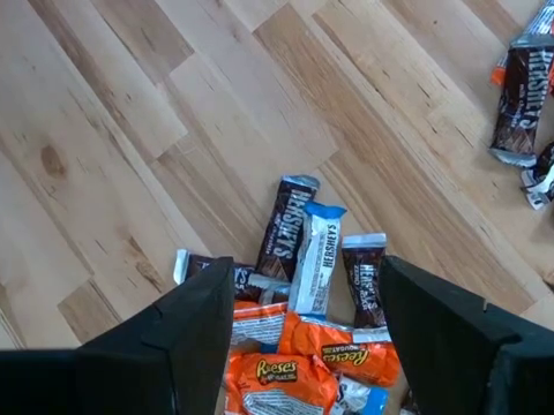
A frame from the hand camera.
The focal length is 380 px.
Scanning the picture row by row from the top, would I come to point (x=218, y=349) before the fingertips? no
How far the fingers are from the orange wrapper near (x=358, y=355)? approx. 6.9 inches
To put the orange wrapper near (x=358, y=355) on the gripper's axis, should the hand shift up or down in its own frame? down
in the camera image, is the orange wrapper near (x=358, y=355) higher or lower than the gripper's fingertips lower
